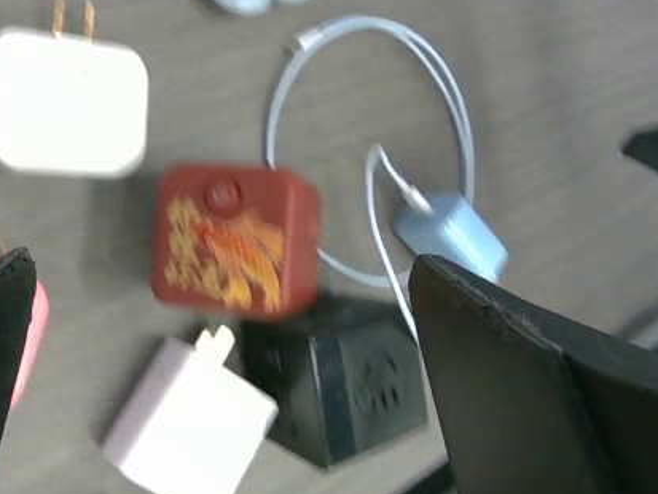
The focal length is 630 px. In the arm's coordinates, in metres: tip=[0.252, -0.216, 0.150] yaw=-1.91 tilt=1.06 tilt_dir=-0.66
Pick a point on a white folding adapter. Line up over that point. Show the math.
White folding adapter: at (66, 112)
Where the gripper would land: (74, 259)
Gap right in the image: about -0.009 m
Gap up in the image: about 0.059 m
Image right, in the arm's axes = (cos(yaw), sin(yaw)) = (cos(-1.91), sin(-1.91)) = (-0.333, -0.943)
Image up, in the arm's axes = (-sin(yaw), cos(yaw)) = (0.943, -0.333)
Move = gap right * image right + gap up * image up = -0.009 * (-0.333, -0.943) + 0.059 * (0.943, -0.333) = (0.059, -0.011) m
Target = tip + move = (0.252, -0.216) + (0.059, -0.011) = (0.311, -0.227) m
Length of the move = sqrt(0.059^2 + (-0.011)^2) = 0.060 m
Lined up to begin with (within 0.02 m)? 0.060 >= 0.02, so no
